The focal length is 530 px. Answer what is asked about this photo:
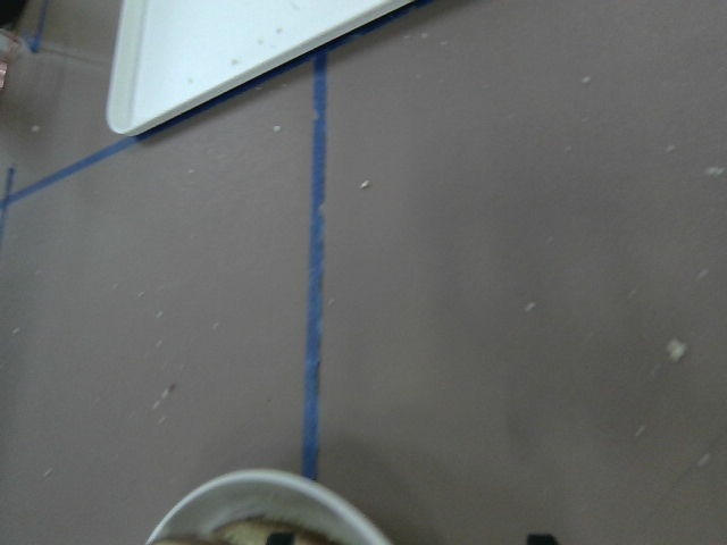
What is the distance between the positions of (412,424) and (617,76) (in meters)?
0.172

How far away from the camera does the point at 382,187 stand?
27.2 cm

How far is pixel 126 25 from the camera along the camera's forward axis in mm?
447

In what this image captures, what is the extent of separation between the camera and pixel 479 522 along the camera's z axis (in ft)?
0.686

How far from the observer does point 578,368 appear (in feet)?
0.662

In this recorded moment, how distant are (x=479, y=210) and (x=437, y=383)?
8.0 centimetres

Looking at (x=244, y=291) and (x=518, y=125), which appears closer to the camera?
(x=518, y=125)

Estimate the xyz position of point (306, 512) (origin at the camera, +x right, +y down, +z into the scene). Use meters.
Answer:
(-0.025, 0.105, 0.228)

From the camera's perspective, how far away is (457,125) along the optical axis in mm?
256

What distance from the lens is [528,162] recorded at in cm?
23.1

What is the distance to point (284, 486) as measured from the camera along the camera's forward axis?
22.8 centimetres

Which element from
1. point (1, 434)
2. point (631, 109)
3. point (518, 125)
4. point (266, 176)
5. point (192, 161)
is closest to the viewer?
point (631, 109)

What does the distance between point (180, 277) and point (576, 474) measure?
26.3 centimetres

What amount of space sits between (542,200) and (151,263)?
26.9cm

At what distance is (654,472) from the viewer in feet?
0.594

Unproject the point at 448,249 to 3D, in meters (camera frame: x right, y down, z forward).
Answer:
(0.039, -0.010, 0.244)

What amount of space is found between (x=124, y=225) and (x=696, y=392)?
377mm

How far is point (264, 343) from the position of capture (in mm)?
294

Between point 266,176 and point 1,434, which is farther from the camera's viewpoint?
point 1,434

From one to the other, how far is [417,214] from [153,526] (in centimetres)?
24.0

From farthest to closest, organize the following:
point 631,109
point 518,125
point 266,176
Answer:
point 266,176, point 518,125, point 631,109

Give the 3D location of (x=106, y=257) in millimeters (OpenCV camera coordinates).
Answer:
(-199, -10, 404)

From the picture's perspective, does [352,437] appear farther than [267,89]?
No
